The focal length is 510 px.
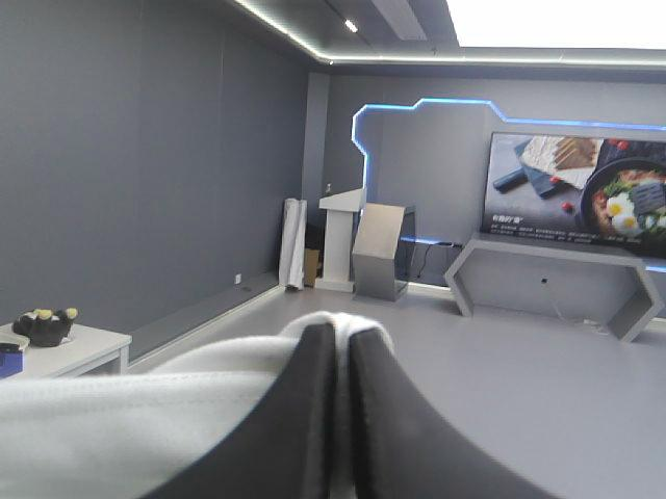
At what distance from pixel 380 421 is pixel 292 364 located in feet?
0.075

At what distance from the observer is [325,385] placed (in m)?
0.093

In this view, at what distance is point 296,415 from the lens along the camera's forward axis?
0.080 meters

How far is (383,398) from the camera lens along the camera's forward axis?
85 millimetres

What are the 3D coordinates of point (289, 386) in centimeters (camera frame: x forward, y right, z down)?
(9.0, -0.7, 2.8)

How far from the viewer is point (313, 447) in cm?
7.3

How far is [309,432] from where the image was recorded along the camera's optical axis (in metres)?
0.076

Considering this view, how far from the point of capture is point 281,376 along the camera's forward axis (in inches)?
3.69

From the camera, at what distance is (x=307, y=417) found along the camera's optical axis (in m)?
0.080

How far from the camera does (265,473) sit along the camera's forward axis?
0.064m

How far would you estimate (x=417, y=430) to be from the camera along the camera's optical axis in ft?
0.249

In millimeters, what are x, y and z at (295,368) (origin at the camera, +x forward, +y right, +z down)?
(95, -7, 26)

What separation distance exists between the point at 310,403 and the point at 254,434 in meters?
0.012

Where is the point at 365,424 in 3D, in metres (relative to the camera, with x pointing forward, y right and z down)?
(0.080, 0.005, 0.031)
